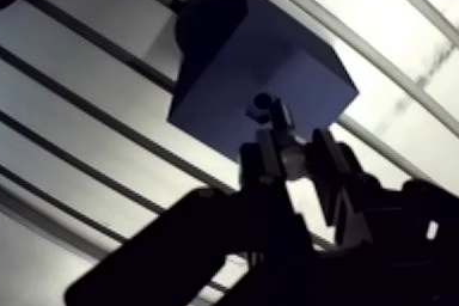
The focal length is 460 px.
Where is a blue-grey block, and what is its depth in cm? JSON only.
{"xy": [252, 55], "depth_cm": 22.8}
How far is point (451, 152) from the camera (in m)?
0.333
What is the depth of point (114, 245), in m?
0.389
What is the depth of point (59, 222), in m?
0.381
